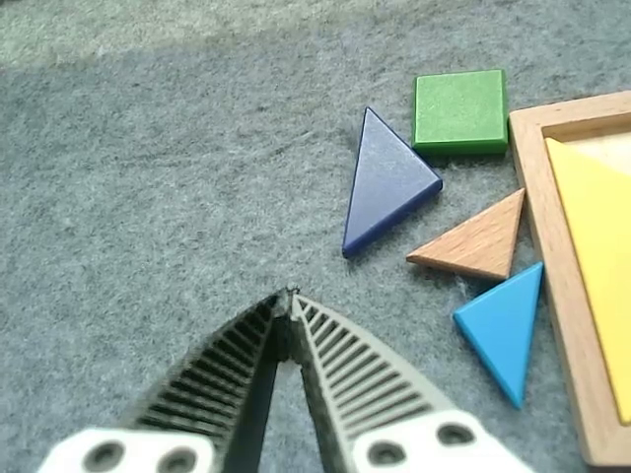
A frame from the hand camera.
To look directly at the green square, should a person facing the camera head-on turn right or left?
Left
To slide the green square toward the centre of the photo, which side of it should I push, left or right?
Right
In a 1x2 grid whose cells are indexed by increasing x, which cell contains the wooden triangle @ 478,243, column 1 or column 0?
Column 1
